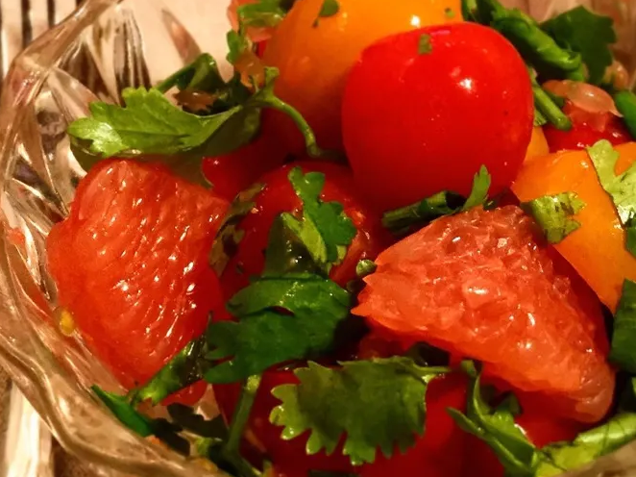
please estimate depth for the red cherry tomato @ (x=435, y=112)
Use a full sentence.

The depth of the red cherry tomato @ (x=435, y=112) is 8.4 inches.

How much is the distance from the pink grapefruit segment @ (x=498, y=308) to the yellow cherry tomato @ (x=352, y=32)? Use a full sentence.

The direct distance between the pink grapefruit segment @ (x=498, y=308) and the yellow cherry tomato @ (x=352, y=32) works out to 2.0 inches.

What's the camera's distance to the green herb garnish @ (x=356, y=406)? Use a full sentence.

The camera is separated from the green herb garnish @ (x=356, y=406) by 7.9 inches.

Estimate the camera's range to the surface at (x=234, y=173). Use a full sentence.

Relative to the camera, the surface at (x=234, y=173) sits at a depth of 9.3 inches.

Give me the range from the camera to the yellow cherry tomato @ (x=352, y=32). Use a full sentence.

The camera is separated from the yellow cherry tomato @ (x=352, y=32) by 9.0 inches.

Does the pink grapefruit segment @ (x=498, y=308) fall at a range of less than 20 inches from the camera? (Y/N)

Y.

